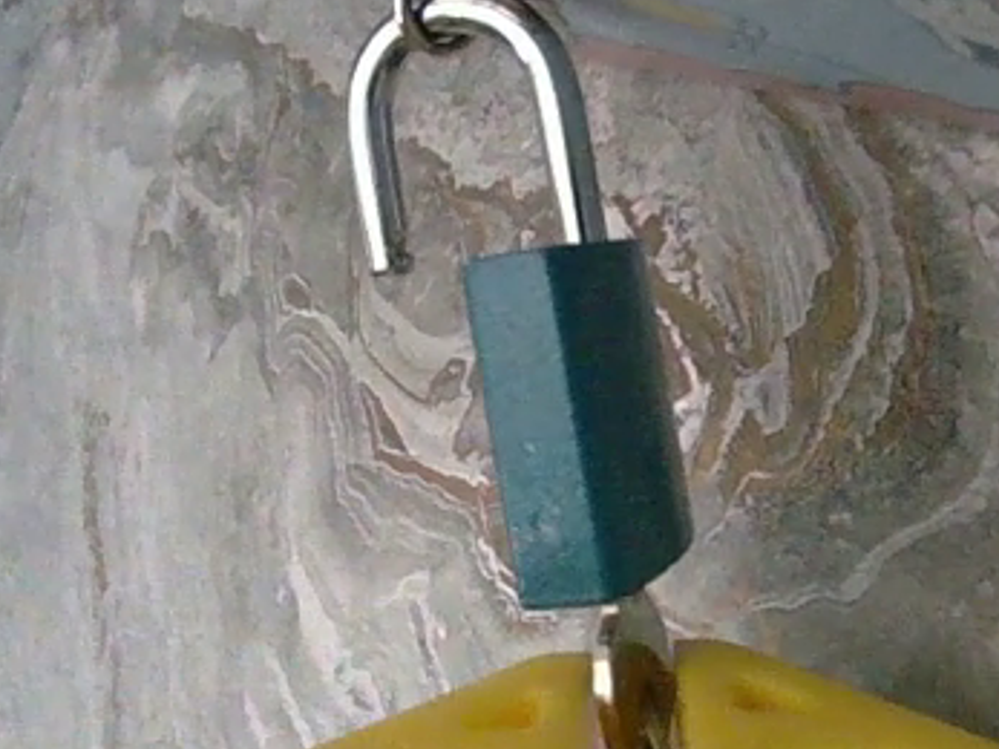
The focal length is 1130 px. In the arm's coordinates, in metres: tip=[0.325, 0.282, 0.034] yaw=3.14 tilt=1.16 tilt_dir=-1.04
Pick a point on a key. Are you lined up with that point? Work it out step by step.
Key: pixel (629, 724)
Spot straight below the gripper: (784, 715)
Error right in the picture ≈ 0.006 m (measured parallel to the ground, though from here the point appears left of the landing spot)
Error up in the picture ≈ -0.002 m
Picture right, in the arm's axes = (cos(yaw), sin(yaw)) = (cos(3.14), sin(3.14)) = (-1.000, 0.002)
Picture up, in the arm's axes = (-sin(yaw), cos(yaw)) = (-0.002, -1.000)
Move = error right · picture right + error up · picture up = 0.006 · (-1.000, 0.002) + (-0.002) · (-0.002, -1.000) = (-0.006, 0.002) m
Goal = tip + move = (0.325, 0.282) + (-0.006, 0.002) = (0.319, 0.284) m
Length of the move = √((-0.006)² + 0.002²) = 0.006 m
Lined up (within 0.02 m)? 0.006 < 0.02, so yes
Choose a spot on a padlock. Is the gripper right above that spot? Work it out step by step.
Padlock: pixel (580, 422)
Spot straight below the gripper: (784, 715)
Error right in the picture ≈ 0.013 m (measured parallel to the ground, though from here the point appears left of the landing spot)
Error up in the picture ≈ 0.017 m
Picture right, in the arm's axes = (cos(yaw), sin(yaw)) = (cos(3.14), sin(3.14)) = (-1.000, 0.002)
Picture up, in the arm's axes = (-sin(yaw), cos(yaw)) = (-0.002, -1.000)
Move = error right · picture right + error up · picture up = 0.013 · (-1.000, 0.002) + 0.017 · (-0.002, -1.000) = (-0.013, -0.017) m
Goal = tip + move = (0.325, 0.282) + (-0.013, -0.017) = (0.312, 0.265) m
Length of the move = √((-0.013)² + (-0.017)²) = 0.021 m
Lined up (within 0.02 m)? 0.021 ≥ 0.02, so no
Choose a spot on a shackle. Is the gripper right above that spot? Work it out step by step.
Shackle: pixel (482, 76)
Spot straight below the gripper: (784, 715)
Error right in the picture ≈ -0.050 m
Error up in the picture ≈ 0.101 m
Picture right, in the arm's axes = (cos(yaw), sin(yaw)) = (cos(3.14), sin(3.14)) = (-1.000, 0.002)
Picture up, in the arm's axes = (-sin(yaw), cos(yaw)) = (-0.002, -1.000)
Move = error right · picture right + error up · picture up = -0.050 · (-1.000, 0.002) + 0.101 · (-0.002, -1.000) = (0.050, -0.101) m
Goal = tip + move = (0.325, 0.282) + (0.050, -0.101) = (0.375, 0.181) m
Length of the move = √(0.050² + (-0.101)²) = 0.113 m
Lined up (within 0.02 m)? 0.113 ≥ 0.02, so no
